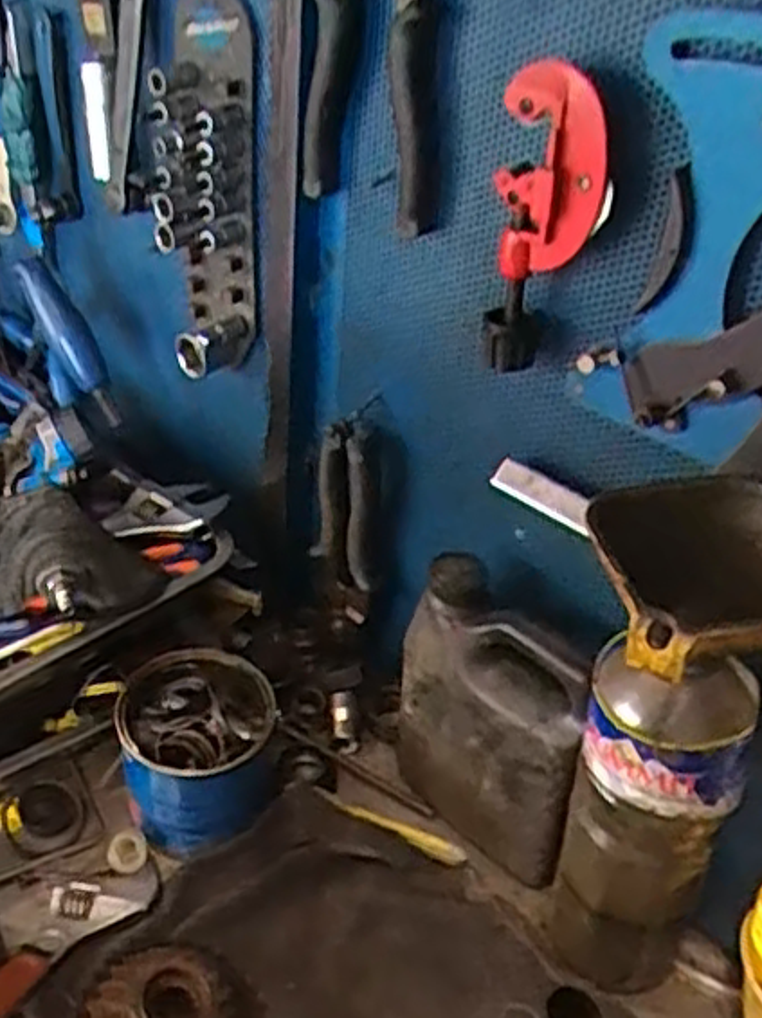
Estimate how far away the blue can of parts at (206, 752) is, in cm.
67.6
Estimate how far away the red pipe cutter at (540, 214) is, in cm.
50.2
